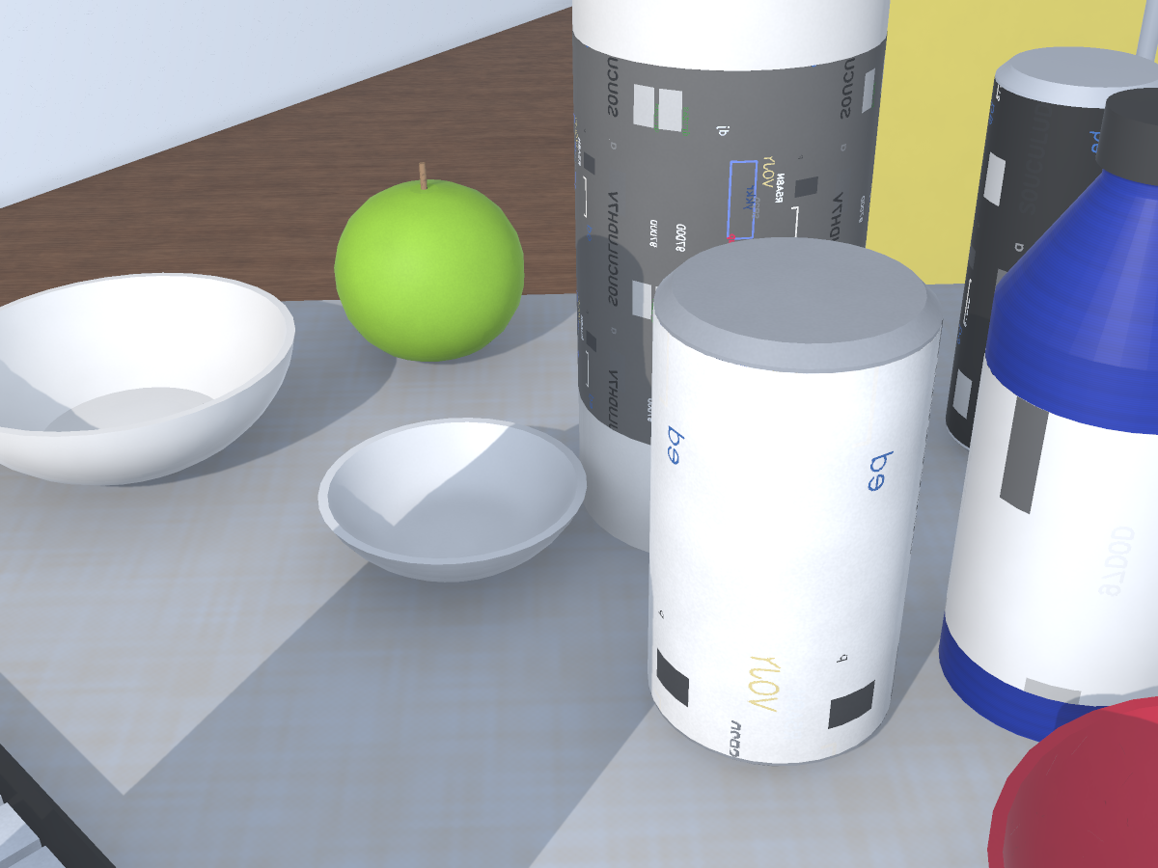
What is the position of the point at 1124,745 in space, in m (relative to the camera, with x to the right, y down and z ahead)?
(0.123, 0.071, 0.307)

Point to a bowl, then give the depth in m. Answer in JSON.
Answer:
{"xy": [136, 374], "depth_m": 0.522}

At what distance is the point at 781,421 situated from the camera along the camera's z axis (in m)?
0.293

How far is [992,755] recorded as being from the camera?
35.1 cm

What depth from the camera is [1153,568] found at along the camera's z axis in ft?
1.059

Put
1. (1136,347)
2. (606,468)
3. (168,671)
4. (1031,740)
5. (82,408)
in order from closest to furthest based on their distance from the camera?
(1136,347), (1031,740), (168,671), (606,468), (82,408)

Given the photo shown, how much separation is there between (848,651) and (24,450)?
0.865 ft

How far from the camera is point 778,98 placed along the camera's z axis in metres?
0.350

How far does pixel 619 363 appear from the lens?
1.324 feet

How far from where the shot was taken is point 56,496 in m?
0.463

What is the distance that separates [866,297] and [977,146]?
1.949 metres

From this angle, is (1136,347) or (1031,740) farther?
(1031,740)

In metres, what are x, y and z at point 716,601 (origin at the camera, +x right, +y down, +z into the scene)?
(0.033, 0.040, 0.324)

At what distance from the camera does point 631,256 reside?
15.05 inches

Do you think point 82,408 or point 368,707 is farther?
point 82,408

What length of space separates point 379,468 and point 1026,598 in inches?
8.32

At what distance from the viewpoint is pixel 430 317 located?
19.91 inches
